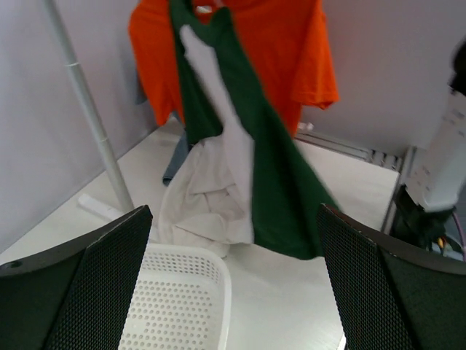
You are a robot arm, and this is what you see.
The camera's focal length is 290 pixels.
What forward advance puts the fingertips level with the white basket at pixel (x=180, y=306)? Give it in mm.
~67 millimeters
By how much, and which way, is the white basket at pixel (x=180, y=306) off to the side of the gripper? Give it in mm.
100 millimeters to the left
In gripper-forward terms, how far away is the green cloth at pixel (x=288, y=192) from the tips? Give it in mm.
~113 millimeters
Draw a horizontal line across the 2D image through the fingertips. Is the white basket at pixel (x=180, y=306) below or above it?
below
